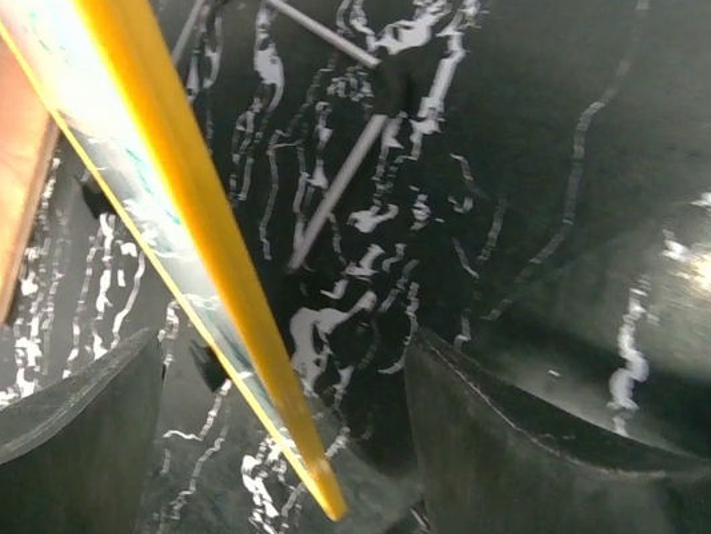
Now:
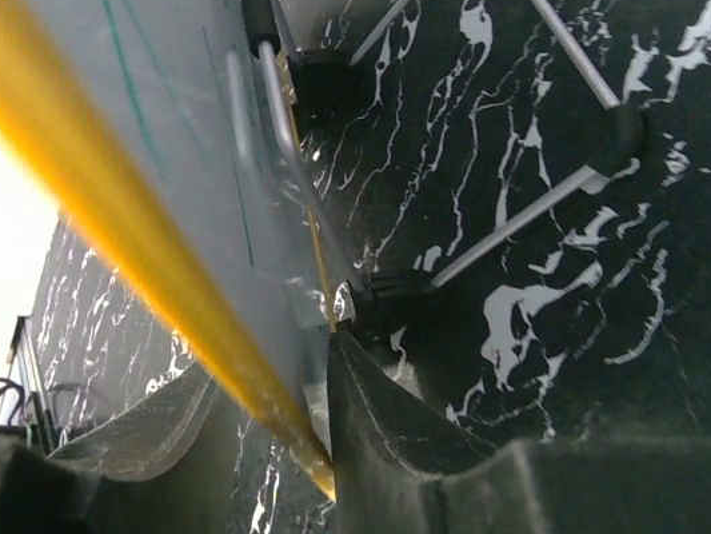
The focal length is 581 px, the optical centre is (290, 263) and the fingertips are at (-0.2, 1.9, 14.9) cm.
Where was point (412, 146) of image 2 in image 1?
[223, 174]
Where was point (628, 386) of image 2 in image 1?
[396, 391]
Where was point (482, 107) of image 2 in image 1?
[277, 145]
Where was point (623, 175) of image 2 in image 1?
[386, 219]
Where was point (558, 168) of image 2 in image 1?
[339, 209]
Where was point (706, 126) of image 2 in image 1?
[438, 183]
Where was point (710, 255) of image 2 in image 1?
[444, 288]
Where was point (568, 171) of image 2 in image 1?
[348, 212]
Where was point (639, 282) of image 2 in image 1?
[399, 308]
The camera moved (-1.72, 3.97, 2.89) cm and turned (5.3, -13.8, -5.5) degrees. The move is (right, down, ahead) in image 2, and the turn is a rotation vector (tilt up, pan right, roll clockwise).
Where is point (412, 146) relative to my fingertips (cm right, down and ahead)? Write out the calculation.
Same point in image 1: (223, 174)
Lens distortion: small
Without the rotation = (223, 174) rotated by (-5.3, 13.8, 5.5) degrees = (370, 229)
Parallax in y = 229 - 146 = 83 px
Pixels from centre = 229 - 263 = -34 px
Depth = (focal length * move down - pixels from centre * move ahead) / parallax = (581 * 3.97 - (-34) * 2.89) / 83 = (2306.57 - (-98.26)) / 83 = 2404.83 / 83 = 29.0 cm
Right of the camera = (x - centre x) * depth / focal length = (412 - 290) * 29.0 / 581 = 6.1 cm
Down from the camera = (y - centre y) * depth / focal length = (146 - 263) * 29.0 / 581 = -5.8 cm
Offset = (right, down, depth) - fingertips = (6.1, -5.8, 29.0) - (-0.2, 1.9, 14.9) = (6.3, -7.7, 14.1) cm
Between the fingers? no
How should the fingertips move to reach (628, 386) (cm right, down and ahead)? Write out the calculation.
Same point in image 1: (396, 391)
Lens distortion: small
Without the rotation = (396, 391) rotated by (-5.3, 13.8, 5.5) degrees = (538, 479)
Parallax in y = 479 - 386 = 93 px
Pixels from centre = 479 - 263 = 216 px
Depth = (focal length * move down - pixels from centre * move ahead) / parallax = (581 * 3.97 - 216 * 2.89) / 93 = (2306.57 - 624.24) / 93 = 1682.33 / 93 = 18.1 cm
Right of the camera = (x - centre x) * depth / focal length = (628 - 290) * 18.1 / 581 = 10.5 cm
Down from the camera = (y - centre y) * depth / focal length = (386 - 263) * 18.1 / 581 = 3.8 cm
Offset = (right, down, depth) - fingertips = (10.5, 3.8, 18.1) - (-0.2, 1.9, 14.9) = (10.7, 1.9, 3.2) cm
Between the fingers? no
